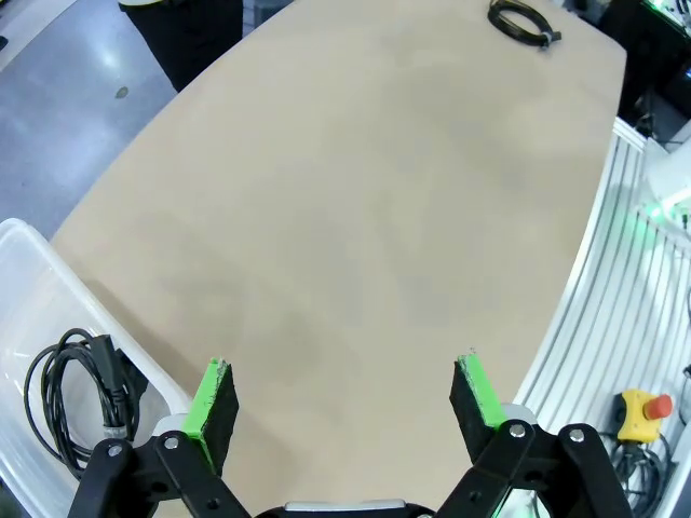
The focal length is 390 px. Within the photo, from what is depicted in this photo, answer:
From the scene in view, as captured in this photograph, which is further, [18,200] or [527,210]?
[18,200]

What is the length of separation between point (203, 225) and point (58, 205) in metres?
1.530

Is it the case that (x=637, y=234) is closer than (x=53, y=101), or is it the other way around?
(x=637, y=234)

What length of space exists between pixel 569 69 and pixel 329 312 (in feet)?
1.986

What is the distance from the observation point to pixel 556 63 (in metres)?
0.569

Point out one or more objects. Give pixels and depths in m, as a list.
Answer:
- bin (34,269): 0.390 m

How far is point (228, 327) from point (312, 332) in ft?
0.301

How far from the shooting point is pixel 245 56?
543mm

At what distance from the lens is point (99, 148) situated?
1.531m

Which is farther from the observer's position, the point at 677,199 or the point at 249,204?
the point at 677,199

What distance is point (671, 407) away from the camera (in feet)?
1.345

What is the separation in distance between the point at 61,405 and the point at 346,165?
44.7cm

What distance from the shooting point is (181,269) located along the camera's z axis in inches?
16.81

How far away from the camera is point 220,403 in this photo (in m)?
0.121

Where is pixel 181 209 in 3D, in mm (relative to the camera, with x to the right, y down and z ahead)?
(-201, -68, 452)

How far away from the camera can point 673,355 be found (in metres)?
0.545

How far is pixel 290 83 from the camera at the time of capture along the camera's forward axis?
1.714 feet

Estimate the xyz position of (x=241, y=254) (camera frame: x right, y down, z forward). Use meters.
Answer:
(-0.118, -0.013, 0.434)
